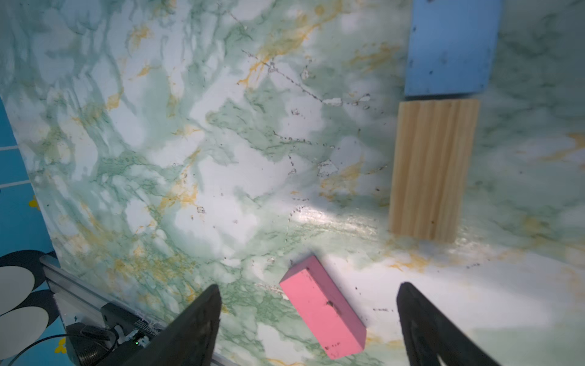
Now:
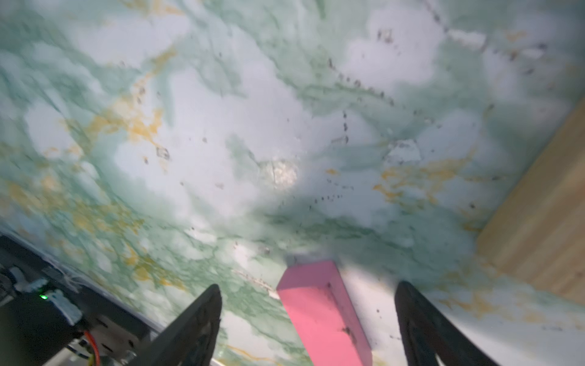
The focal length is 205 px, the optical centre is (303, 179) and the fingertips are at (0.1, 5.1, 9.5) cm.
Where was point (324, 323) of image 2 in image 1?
[314, 302]
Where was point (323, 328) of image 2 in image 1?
[315, 306]
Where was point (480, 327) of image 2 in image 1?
[428, 280]
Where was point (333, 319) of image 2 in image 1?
[318, 296]
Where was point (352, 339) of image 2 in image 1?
[336, 311]
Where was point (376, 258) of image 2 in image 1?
[339, 244]
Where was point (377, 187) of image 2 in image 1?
[321, 194]
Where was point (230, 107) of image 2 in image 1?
[231, 171]
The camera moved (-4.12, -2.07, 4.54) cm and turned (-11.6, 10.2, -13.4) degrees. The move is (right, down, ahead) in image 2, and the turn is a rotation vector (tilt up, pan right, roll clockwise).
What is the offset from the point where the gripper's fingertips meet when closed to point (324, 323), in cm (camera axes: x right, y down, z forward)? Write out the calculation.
In image 1: (314, 302)
Lens distortion: small
Without the rotation = (314, 302) rotated by (11.6, -10.2, 13.4) degrees = (256, 248)
Parallax in y = 248 - 323 = -75 px
Pixels from centre = 248 - 179 = 69 px
Depth = (focal length * move down - pixels from centre * move ahead) / parallax = (205 * (-2.07) - 69 * 4.54) / (-75) = (-424.35 - 313.26) / (-75) = -737.61 / (-75) = 9.8 cm
Right of the camera ~ 1.0 cm
Down from the camera ~ 6.5 cm
From the fingertips = (right, down, depth) - fingertips = (1.0, 6.5, 9.8) - (0.1, 5.1, 9.5) = (0.9, 1.4, 0.3) cm
Is that point where the fingertips would close? maybe
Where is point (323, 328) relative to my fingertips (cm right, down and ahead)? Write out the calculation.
In image 1: (315, 306)
Lens distortion: small
Without the rotation = (315, 306) rotated by (11.6, -10.2, 13.4) degrees = (256, 251)
Parallax in y = 251 - 328 = -77 px
Pixels from centre = 251 - 179 = 72 px
Depth = (focal length * move down - pixels from centre * move ahead) / parallax = (205 * (-2.07) - 72 * 4.54) / (-77) = (-424.35 - 326.88) / (-77) = -751.23 / (-77) = 9.8 cm
Right of the camera ~ 1.0 cm
Down from the camera ~ 6.6 cm
From the fingertips = (right, down, depth) - fingertips = (1.0, 6.6, 9.8) - (0.1, 5.1, 9.5) = (0.9, 1.5, 0.3) cm
Is that point where the fingertips would close? maybe
